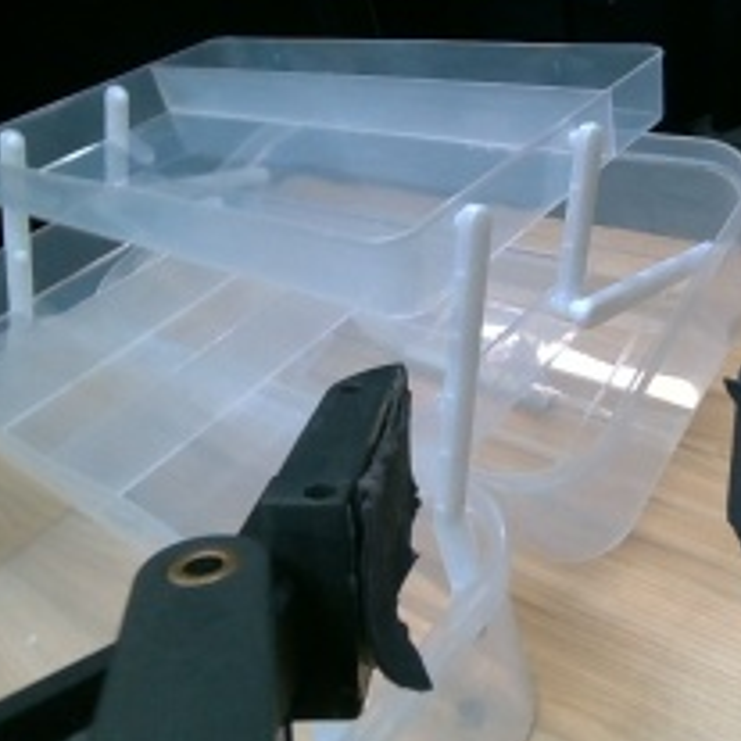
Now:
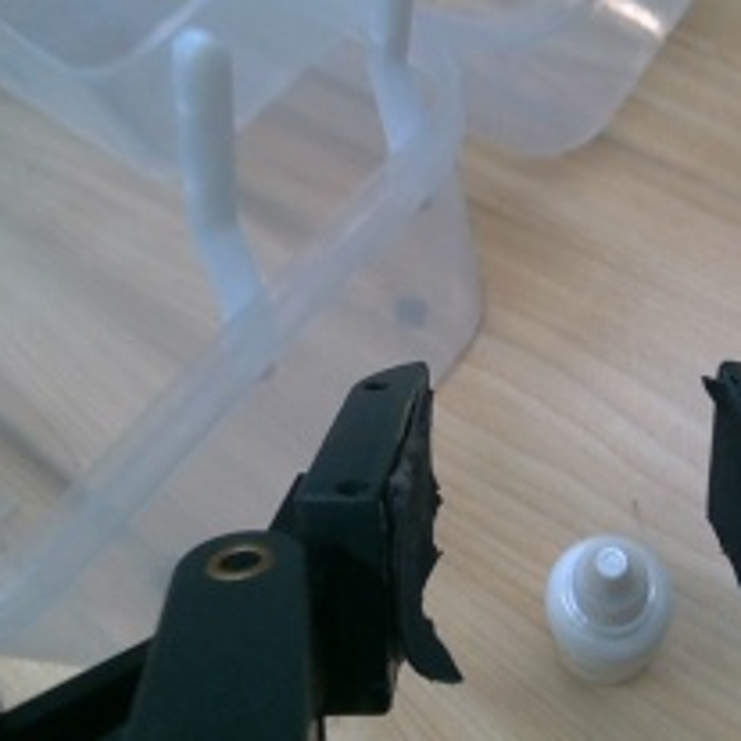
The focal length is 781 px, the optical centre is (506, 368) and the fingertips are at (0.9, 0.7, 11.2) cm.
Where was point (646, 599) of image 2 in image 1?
out of view
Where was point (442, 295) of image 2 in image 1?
[498, 694]
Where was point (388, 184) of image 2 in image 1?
[452, 619]
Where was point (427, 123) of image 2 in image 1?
[483, 566]
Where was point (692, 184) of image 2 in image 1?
[715, 573]
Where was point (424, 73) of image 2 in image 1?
[476, 517]
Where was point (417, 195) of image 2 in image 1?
[476, 625]
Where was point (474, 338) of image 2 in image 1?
[529, 736]
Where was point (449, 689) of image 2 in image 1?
out of view
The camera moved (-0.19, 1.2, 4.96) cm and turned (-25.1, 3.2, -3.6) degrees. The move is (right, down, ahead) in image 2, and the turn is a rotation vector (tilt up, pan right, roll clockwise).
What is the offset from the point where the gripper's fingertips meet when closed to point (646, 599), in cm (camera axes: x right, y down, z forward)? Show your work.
Match in image 1: out of view, so can't triangulate
Depth by eye ≈ 17.9 cm
Right of the camera = (x − centre x) × depth / focal length = (646 − 506) × 17.9 / 781 = 3.2 cm
Down from the camera = (y − centre y) × depth / focal length = (599 − 368) × 17.9 / 781 = 5.3 cm
Offset = (right, down, depth) − fingertips = (3.2, 5.3, 17.9) − (0.9, 0.7, 11.2) = (2.3, 4.6, 6.7) cm
Between the fingers? no
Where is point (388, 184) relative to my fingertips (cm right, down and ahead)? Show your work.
Match in image 1: (452, 619)
Lens distortion: small
Without the rotation = (452, 619) rotated by (25.1, -3.2, 3.6) degrees = (406, 264)
Shift in y = 264 − 184 = 80 px
Pixels from centre = 264 − 368 = -104 px
Depth = (focal length × move down − pixels from centre × move ahead) / shift = (781 × 1.2 − (-104) × 4.96) / 80 = (937.2 − (-515.84)) / 80 = 1453.04 / 80 = 18.2 cm
Right of the camera = (x − centre x) × depth / focal length = (388 − 506) × 18.2 / 781 = -2.7 cm
Down from the camera = (y − centre y) × depth / focal length = (184 − 368) × 18.2 / 781 = -4.3 cm
Offset = (right, down, depth) − fingertips = (-2.7, -4.3, 18.2) − (0.9, 0.7, 11.2) = (-3.6, -5.0, 7.0) cm
Between the fingers? no
